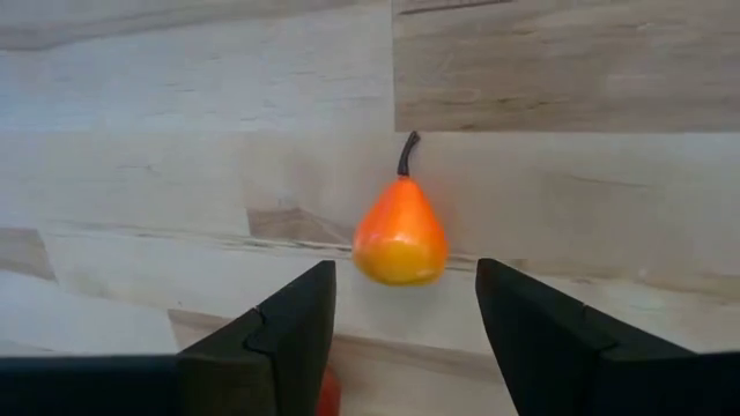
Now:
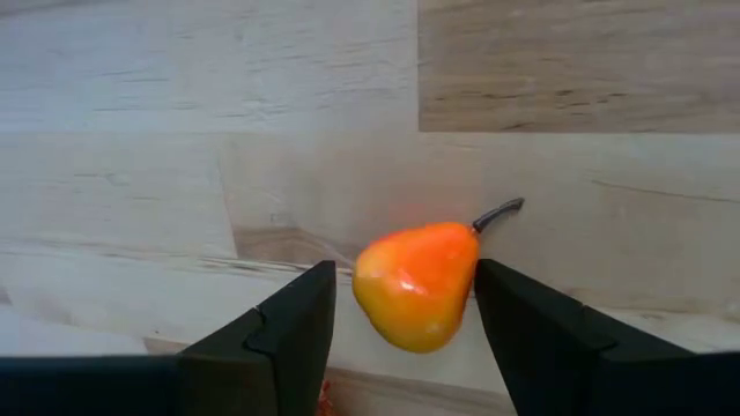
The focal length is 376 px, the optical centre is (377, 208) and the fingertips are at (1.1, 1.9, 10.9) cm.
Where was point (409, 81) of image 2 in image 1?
[387, 91]
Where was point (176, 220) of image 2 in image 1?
[201, 205]
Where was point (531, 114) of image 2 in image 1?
[479, 118]
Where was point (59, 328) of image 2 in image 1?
[96, 302]
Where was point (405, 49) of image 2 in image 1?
[384, 67]
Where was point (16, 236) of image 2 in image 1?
[66, 220]
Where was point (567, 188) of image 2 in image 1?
[509, 175]
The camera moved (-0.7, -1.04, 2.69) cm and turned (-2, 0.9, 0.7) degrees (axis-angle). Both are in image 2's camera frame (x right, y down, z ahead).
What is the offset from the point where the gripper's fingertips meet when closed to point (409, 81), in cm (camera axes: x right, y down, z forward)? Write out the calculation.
Same point in image 1: (387, 91)
Lens distortion: small
Without the rotation = (387, 91) rotated by (2, -0.9, -0.7) degrees = (380, 76)
Parallax in x = 380 − 409 = -29 px
Pixels from centre = 380 − 377 = 3 px
Depth = (focal length × move right − pixels from centre × move ahead) / parallax = (376 × (-0.7) − 3 × 2.69) / (-29) = (-263.2 − 8.07) / (-29) = -271.27 / (-29) = 9.4 cm
Right of the camera = (x − centre x) × depth / focal length = (409 − 377) × 9.4 / 376 = 0.8 cm
Down from the camera = (y − centre y) × depth / focal length = (81 − 208) × 9.4 / 376 = -3.2 cm
Offset = (right, down, depth) − fingertips = (0.8, -3.2, 9.4) − (1.1, 1.9, 10.9) = (-0.3, -5.1, -1.5) cm
If I closed now, would that point be between the fingertips? no
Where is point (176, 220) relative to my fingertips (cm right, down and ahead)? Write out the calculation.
Same point in image 1: (201, 205)
Lens distortion: small
Without the rotation = (201, 205) rotated by (2, -0.9, -0.7) degrees = (193, 194)
Parallax in y = 194 − 220 = -26 px
Pixels from centre = 194 − 208 = -14 px
Depth = (focal length × move down − pixels from centre × move ahead) / parallax = (376 × (-1.04) − (-14) × 2.69) / (-26) = (-391.04 − (-37.66)) / (-26) = -353.38 / (-26) = 13.6 cm
Right of the camera = (x − centre x) × depth / focal length = (176 − 377) × 13.6 / 376 = -7.3 cm
Down from the camera = (y − centre y) × depth / focal length = (220 − 208) × 13.6 / 376 = 0.4 cm
Offset = (right, down, depth) − fingertips = (-7.3, 0.4, 13.6) − (1.1, 1.9, 10.9) = (-8.4, -1.5, 2.7) cm
If I closed now, would that point be between the fingertips? no
